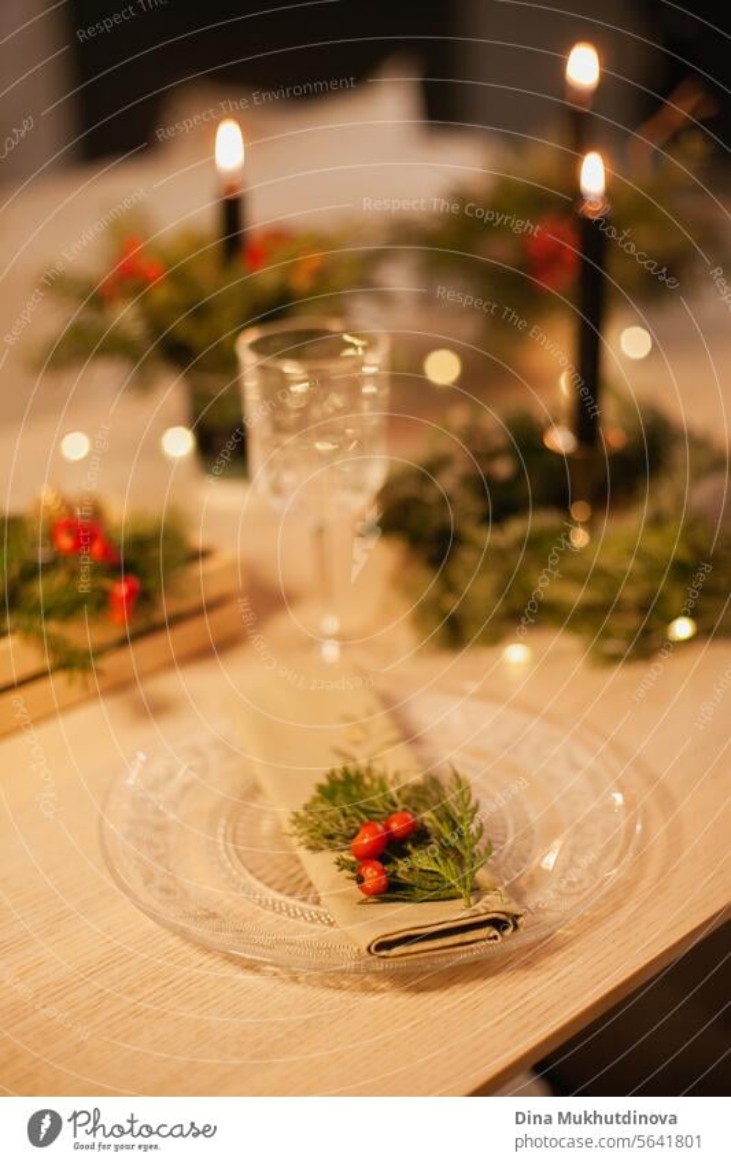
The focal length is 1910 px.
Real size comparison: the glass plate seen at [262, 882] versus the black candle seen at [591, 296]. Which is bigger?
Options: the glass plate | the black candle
the glass plate
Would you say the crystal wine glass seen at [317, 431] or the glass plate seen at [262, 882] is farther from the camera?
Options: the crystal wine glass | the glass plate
the crystal wine glass
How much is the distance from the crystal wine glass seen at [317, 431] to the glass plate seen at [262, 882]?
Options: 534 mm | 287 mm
287 mm
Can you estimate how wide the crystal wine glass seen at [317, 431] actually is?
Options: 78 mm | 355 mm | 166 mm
78 mm
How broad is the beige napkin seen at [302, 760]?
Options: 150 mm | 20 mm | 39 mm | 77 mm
77 mm
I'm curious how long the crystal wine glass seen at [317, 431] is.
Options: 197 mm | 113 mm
197 mm
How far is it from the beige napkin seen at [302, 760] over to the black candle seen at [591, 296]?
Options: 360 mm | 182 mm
360 mm
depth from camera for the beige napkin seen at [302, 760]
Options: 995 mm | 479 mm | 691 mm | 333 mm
995 mm
